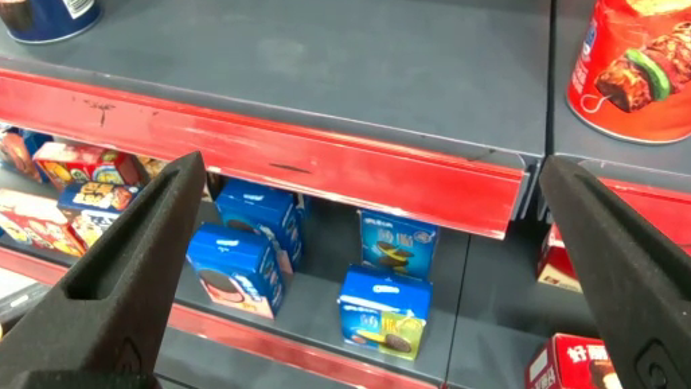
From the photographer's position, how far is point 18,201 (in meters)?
0.705

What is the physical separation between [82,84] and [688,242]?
1.237 ft

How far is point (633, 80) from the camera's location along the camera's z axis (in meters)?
0.208

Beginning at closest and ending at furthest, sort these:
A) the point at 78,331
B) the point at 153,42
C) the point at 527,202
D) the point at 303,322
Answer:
1. the point at 78,331
2. the point at 527,202
3. the point at 153,42
4. the point at 303,322

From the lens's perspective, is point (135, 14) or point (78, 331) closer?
point (78, 331)

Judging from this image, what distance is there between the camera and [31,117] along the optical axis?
1.056 ft

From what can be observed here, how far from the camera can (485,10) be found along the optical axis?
1.029 ft

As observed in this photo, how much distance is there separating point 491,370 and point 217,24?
52.2 centimetres

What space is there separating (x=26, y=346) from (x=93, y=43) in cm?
31.8

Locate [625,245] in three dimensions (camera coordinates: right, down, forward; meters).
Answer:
(0.056, 0.010, 0.088)

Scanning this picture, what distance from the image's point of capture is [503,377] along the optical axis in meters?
0.574

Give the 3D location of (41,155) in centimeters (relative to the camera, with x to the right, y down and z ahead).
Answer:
(-49.9, -6.4, 71.7)

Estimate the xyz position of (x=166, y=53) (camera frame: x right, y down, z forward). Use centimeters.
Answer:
(-12.7, -10.0, 30.9)

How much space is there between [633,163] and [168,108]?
0.877 ft

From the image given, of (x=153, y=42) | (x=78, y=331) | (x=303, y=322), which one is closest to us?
(x=78, y=331)

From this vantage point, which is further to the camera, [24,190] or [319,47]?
[24,190]

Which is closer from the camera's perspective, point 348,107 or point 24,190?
point 348,107

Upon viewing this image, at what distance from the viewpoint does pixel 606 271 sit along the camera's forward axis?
9.2 cm

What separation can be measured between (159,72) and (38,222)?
0.557 meters

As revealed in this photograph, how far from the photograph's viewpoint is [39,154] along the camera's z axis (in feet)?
2.362

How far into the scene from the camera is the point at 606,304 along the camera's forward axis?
0.304 feet

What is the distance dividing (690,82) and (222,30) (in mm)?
284

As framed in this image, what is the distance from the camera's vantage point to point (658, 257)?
86mm
